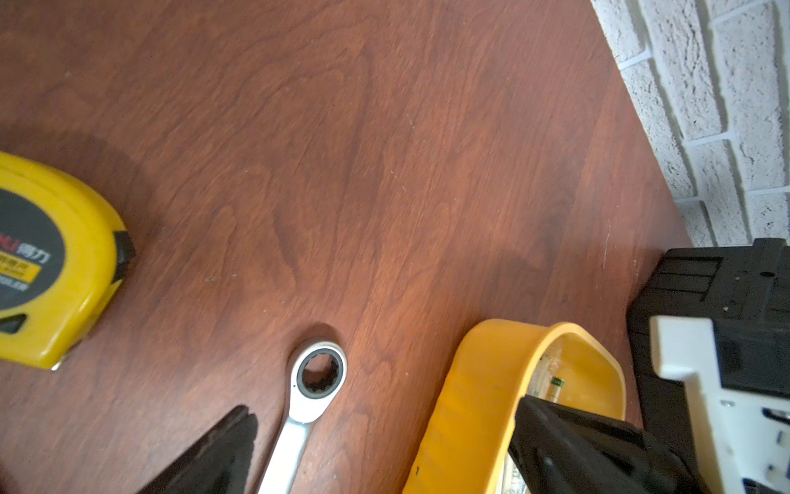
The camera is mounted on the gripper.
Hit the yellow tape measure from its left side, as seen in the image: would it move toward the picture's middle?
Answer:
yes
Is the yellow tape measure closer to the image's right edge than to its left edge?
Answer:
no
